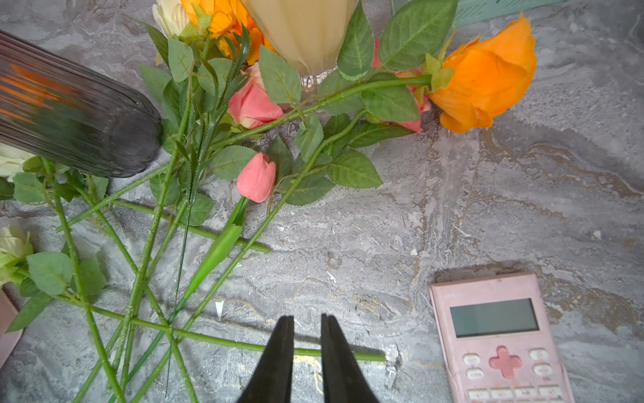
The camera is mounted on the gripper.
The fingertips would come level with the orange rose near x=487, y=73 after a forward move of 11.7 cm.
To line the gripper up with the orange rose near x=487, y=73, it needs to move 12.5 cm right.
